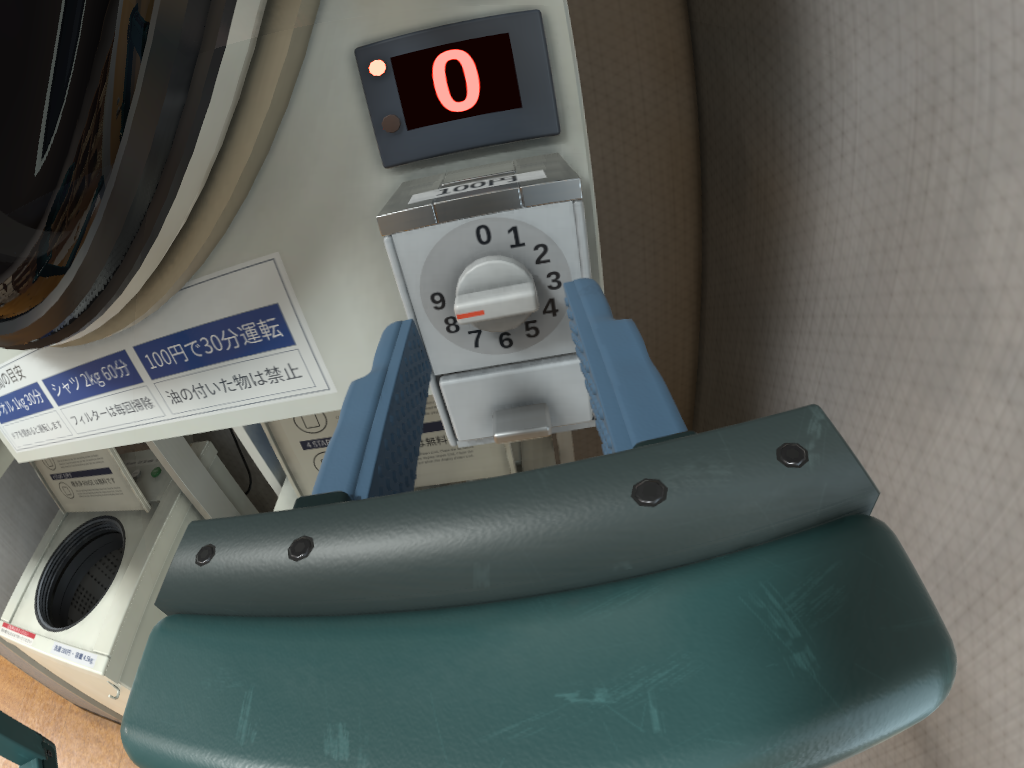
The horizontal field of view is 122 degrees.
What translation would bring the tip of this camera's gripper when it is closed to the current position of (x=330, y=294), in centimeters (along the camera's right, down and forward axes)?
(-8.8, -2.8, 8.1)

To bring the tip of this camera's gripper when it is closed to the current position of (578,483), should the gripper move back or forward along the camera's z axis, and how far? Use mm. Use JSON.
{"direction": "back", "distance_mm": 88}

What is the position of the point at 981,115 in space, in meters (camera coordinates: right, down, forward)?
(0.381, -0.218, 0.212)

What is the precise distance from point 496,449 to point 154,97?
653 millimetres

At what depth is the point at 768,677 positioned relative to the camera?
0.117ft

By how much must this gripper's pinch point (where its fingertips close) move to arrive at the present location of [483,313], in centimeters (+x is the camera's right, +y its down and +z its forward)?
(-0.4, -0.6, 1.2)

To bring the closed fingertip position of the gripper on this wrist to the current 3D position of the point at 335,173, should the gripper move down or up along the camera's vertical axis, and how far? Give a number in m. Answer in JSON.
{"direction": "up", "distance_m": 0.078}

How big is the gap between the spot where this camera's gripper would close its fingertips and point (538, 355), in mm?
46

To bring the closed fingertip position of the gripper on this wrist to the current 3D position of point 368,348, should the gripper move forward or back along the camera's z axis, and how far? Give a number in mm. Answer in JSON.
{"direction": "forward", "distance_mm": 102}

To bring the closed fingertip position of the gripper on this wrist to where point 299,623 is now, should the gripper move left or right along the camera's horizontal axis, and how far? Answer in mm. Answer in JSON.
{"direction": "left", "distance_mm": 22}

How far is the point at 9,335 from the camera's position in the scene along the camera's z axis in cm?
16.5

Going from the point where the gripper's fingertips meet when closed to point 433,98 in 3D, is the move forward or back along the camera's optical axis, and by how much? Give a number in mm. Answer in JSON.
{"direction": "forward", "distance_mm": 25}

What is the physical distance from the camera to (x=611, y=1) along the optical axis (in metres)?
0.677

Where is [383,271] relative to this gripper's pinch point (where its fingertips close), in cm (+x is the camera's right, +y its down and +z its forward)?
(-5.8, -3.7, 7.6)

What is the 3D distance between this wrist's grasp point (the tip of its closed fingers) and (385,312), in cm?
10.9

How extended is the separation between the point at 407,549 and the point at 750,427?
0.166ft

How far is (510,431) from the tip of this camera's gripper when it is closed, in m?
0.056

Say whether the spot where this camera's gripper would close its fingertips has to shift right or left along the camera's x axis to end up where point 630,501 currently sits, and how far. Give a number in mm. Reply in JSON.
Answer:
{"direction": "right", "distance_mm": 21}

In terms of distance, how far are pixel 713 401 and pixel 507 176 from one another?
1048 millimetres

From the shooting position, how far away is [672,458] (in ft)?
0.206
